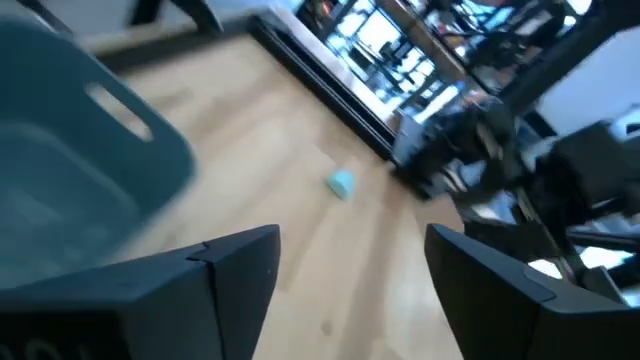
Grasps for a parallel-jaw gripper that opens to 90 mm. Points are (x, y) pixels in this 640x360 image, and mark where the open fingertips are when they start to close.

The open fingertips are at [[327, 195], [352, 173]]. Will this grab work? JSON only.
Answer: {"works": true}

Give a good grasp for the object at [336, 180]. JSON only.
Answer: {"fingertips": [[329, 169], [354, 199]]}

